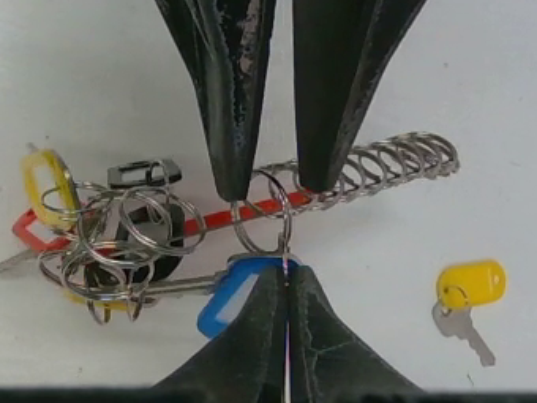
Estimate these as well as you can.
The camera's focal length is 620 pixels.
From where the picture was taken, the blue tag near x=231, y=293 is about 15.6 cm away.
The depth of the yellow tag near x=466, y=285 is 32.0 cm.
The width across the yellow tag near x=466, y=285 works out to 2.2 cm.
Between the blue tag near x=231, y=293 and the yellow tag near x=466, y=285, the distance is 19.5 cm.
